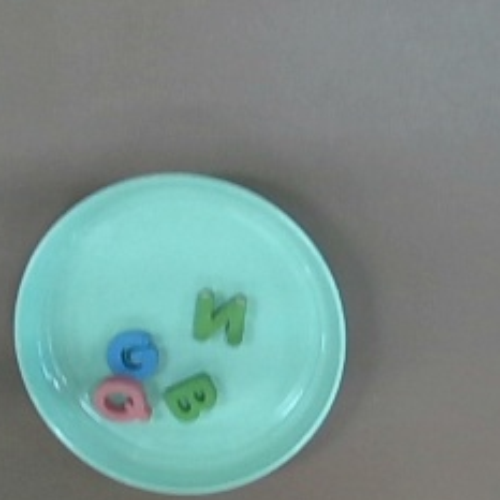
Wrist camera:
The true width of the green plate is 19.7 cm.
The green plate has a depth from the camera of 50.3 cm.
